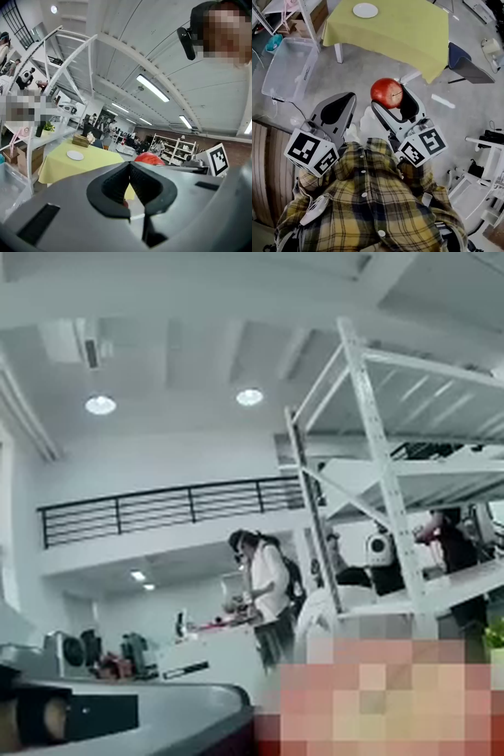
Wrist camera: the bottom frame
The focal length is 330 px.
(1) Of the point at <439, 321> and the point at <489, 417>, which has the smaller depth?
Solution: The point at <489, 417>, I think.
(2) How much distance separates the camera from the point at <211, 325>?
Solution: That's 5.54 m.
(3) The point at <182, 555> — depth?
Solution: 7.58 m from the camera.
